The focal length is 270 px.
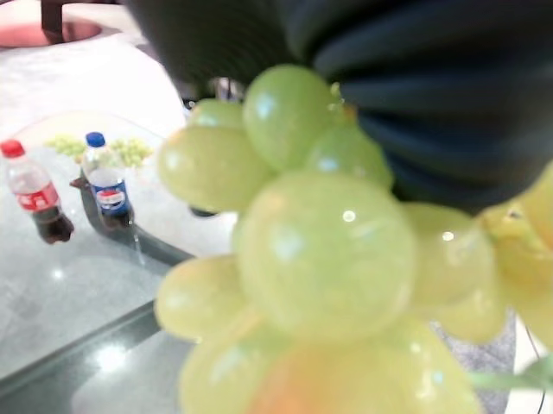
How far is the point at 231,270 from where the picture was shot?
0.242ft

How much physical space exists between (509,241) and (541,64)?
61mm

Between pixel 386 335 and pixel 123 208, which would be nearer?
pixel 386 335

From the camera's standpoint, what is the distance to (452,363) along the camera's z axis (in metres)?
0.07

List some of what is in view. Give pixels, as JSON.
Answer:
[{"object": "grapes", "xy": [320, 251]}]

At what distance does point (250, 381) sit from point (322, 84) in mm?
72

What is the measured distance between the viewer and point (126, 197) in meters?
0.56

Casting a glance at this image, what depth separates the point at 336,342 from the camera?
0.06 m

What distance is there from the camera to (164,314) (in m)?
0.07

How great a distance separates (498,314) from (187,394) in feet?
0.30

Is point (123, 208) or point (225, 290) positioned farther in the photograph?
point (123, 208)

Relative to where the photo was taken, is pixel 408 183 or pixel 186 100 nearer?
pixel 408 183

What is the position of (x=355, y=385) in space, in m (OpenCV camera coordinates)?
(0.015, 0.033, 0.055)

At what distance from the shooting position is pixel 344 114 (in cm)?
6.8

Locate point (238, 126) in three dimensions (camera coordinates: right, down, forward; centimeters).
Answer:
(-1.2, -2.7, 7.5)

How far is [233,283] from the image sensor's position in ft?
0.23

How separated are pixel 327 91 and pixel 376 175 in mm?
24

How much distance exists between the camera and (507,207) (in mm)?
82
